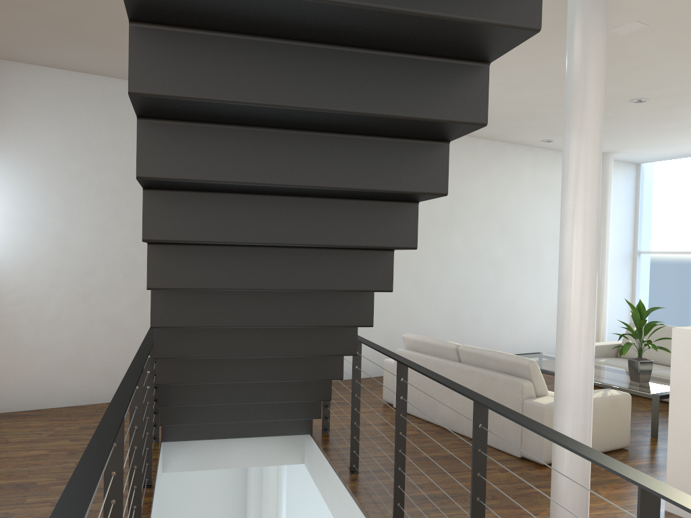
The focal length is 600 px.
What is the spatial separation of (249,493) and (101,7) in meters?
4.17

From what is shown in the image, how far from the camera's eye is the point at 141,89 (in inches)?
54.9

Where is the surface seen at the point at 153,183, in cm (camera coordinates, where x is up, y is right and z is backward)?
(26, -56, -174)

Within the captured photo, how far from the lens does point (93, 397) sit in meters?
4.41

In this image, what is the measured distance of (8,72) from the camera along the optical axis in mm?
4055

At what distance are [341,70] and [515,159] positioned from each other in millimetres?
5378

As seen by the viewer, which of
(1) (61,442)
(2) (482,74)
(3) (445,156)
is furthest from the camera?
(1) (61,442)

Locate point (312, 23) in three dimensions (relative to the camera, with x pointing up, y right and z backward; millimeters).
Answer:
(574, -76, -1366)

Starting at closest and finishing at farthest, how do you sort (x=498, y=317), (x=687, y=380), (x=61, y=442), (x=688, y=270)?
1. (x=687, y=380)
2. (x=61, y=442)
3. (x=498, y=317)
4. (x=688, y=270)

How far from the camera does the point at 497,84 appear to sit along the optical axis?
14.2ft

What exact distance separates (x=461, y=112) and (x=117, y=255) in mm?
3504

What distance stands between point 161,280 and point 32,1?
1.97 meters

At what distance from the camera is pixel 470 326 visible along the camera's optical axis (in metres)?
6.27

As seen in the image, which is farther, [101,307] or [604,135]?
[604,135]

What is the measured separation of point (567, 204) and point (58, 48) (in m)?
3.26

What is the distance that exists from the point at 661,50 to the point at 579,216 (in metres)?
1.92

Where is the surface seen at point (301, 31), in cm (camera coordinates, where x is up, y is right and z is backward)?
(58, -10, -142)

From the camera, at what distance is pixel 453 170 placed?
6.07 m

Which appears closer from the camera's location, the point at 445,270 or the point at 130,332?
the point at 130,332

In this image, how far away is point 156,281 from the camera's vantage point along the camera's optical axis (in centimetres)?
212

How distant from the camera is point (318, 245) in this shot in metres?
2.02

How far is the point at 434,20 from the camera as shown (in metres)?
1.33

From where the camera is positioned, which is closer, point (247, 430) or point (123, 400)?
point (123, 400)
